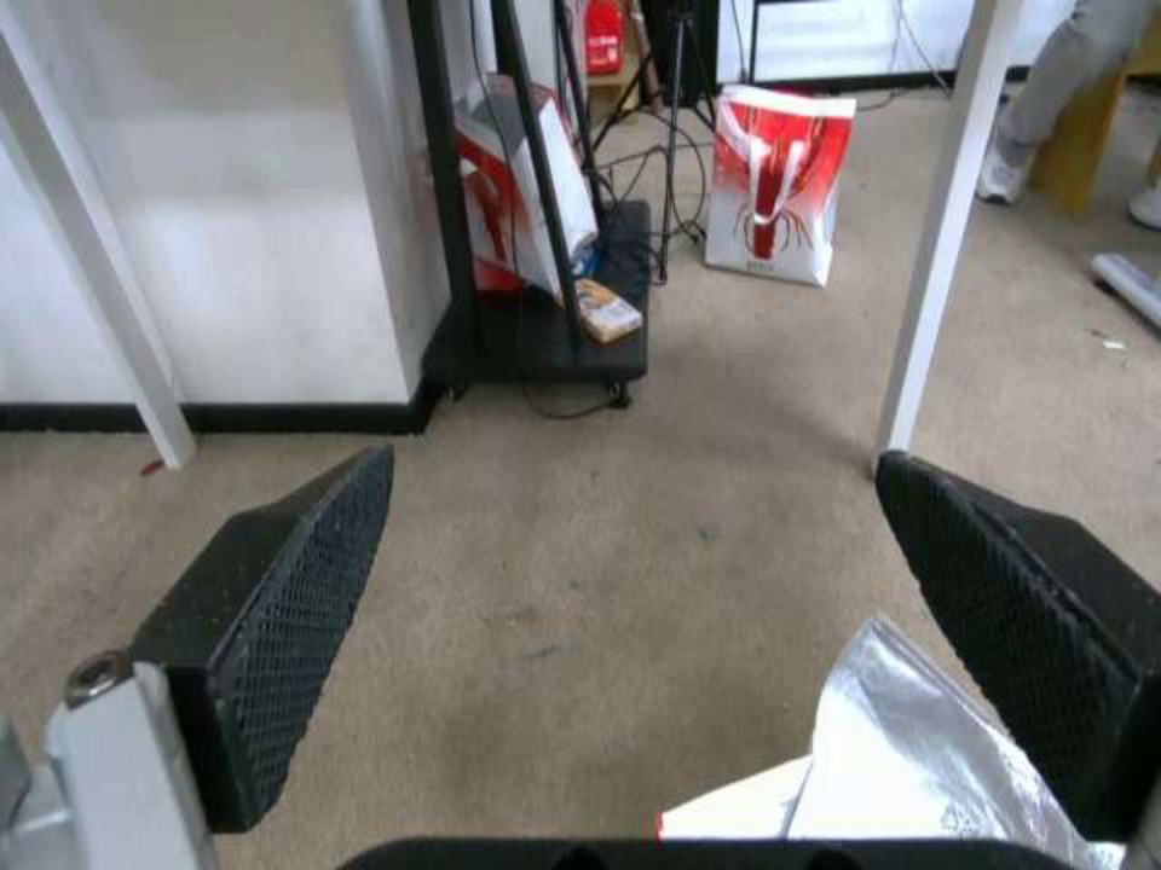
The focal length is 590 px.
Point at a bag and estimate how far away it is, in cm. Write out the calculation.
Location: (780, 143)
Opposite edges: (713, 173), (836, 192)
Apparent span = sqrt((836 - 713)**2 + (192 - 173)**2) = 124 px
True span ~ 27.1 cm
Distance from the camera = focal length * true span / apparent span = 590 * 27.1 / 124 = 128.9 cm
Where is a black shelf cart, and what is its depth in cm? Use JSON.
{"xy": [526, 340], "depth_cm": 112.6}
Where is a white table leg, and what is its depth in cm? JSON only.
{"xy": [908, 352], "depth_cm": 81.3}
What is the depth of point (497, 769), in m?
0.65
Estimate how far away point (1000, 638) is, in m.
0.09
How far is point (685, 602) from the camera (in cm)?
78.8
